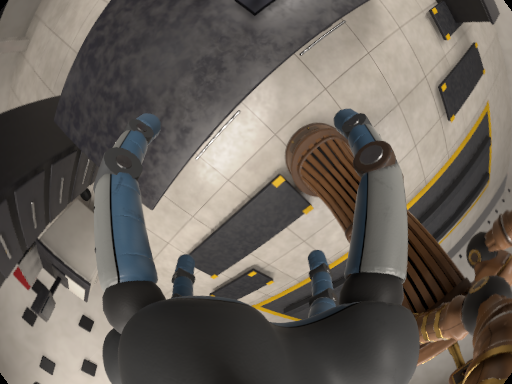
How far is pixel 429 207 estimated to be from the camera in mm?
2079

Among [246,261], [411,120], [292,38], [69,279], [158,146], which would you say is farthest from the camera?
[246,261]

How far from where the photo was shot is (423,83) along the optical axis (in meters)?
1.23

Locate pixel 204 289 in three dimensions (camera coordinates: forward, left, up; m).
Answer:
(2.705, 0.835, -1.580)

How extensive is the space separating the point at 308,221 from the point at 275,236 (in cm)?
41.7

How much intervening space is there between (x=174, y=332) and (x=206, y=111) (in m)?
0.69

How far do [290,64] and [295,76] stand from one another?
109 millimetres

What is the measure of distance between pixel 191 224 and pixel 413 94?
2.85 metres

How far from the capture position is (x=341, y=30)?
3.503 feet

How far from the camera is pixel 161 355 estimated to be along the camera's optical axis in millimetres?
19

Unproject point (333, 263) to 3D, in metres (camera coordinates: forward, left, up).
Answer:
(2.452, -1.125, -1.038)

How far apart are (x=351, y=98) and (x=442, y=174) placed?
78.82 inches

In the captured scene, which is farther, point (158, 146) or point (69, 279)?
point (69, 279)

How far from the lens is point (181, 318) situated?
0.085 ft

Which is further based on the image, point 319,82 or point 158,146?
point 319,82

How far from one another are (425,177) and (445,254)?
211.2 cm

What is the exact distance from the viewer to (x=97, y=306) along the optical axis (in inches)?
85.92

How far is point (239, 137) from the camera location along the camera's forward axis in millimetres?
1553

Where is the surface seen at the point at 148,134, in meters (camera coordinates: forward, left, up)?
(0.103, 0.068, 0.037)

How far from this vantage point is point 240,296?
101.70 inches

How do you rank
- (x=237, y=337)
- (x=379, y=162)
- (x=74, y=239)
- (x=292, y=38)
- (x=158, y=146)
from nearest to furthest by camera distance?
(x=237, y=337) → (x=379, y=162) → (x=292, y=38) → (x=158, y=146) → (x=74, y=239)

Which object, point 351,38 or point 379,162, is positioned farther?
point 351,38

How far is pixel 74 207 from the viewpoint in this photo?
4.772 feet
